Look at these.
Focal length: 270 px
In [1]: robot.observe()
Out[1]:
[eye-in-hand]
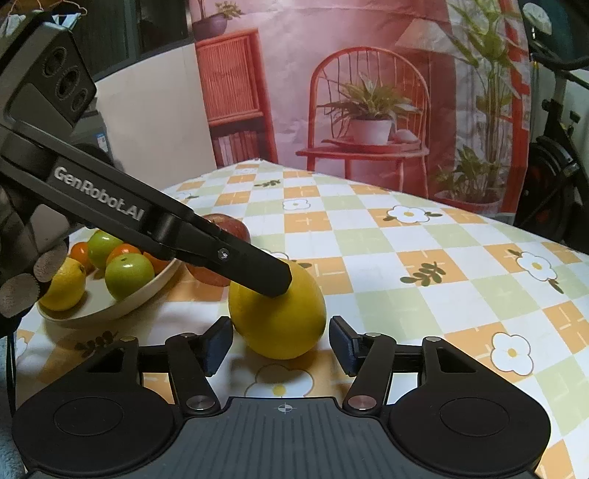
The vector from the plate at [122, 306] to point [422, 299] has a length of 0.240 m.
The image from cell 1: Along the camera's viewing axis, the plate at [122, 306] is 0.192 m out.
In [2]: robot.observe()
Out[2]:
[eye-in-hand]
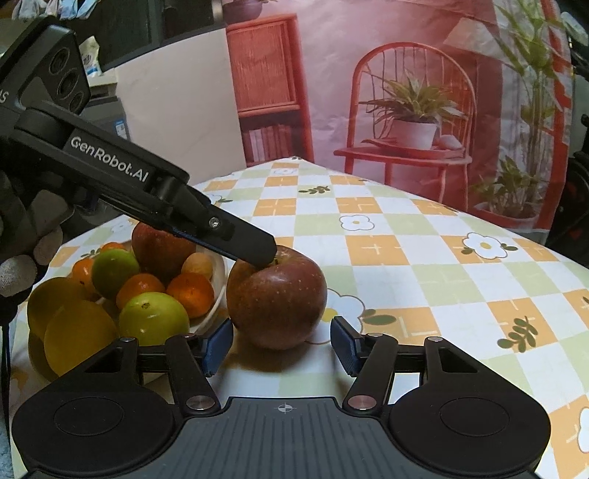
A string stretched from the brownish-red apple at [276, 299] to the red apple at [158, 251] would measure 0.125 m.
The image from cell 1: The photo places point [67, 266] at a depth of 0.209 m.
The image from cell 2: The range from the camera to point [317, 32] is 0.557 m.
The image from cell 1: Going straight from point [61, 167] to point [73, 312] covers 0.233 m.
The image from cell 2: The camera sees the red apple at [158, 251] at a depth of 0.207 m.
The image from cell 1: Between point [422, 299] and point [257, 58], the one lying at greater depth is point [257, 58].
